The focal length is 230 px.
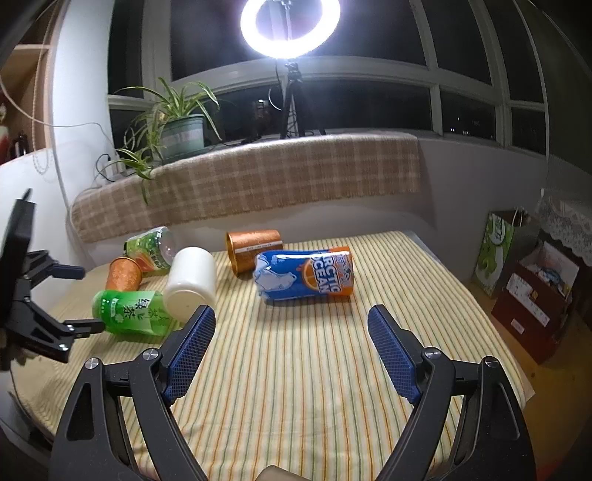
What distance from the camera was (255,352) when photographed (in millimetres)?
232

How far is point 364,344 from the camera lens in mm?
224

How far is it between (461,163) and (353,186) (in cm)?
30.4

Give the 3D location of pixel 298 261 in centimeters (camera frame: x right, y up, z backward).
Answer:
(0.8, -1.9, -27.9)

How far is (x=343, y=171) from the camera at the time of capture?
0.431 meters

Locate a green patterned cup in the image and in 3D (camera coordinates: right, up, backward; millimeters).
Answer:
[150,249], at (-261, -7, -362)

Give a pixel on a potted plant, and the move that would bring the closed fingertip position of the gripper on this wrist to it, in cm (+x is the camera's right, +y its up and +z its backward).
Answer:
(177, 130), offset (-29.4, 33.3, -34.6)

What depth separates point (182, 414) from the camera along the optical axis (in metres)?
0.160

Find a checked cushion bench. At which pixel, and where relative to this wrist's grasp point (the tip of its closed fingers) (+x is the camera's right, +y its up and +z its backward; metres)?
[252,181], offset (-0.079, 0.164, -0.304)

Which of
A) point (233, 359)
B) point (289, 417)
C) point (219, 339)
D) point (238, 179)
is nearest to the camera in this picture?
point (289, 417)

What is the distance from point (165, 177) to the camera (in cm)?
41.9

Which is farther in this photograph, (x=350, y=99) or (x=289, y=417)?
(x=350, y=99)

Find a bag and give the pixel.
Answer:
[532, 292]

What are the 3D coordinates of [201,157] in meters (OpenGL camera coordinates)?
(-0.183, 0.181, -0.412)

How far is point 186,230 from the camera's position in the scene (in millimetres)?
478

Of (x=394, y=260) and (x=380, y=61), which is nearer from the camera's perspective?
(x=394, y=260)

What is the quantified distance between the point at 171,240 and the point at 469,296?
0.530 m

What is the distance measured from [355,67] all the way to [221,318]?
1.286 m

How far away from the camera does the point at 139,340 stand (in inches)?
9.76

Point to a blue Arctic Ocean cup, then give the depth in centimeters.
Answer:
(305, 276), 27.4 centimeters

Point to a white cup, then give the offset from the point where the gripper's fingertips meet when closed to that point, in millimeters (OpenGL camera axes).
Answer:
[192,283], offset (-121, -9, -125)

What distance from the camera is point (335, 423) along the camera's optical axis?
0.150 metres

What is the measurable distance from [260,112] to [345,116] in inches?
17.85
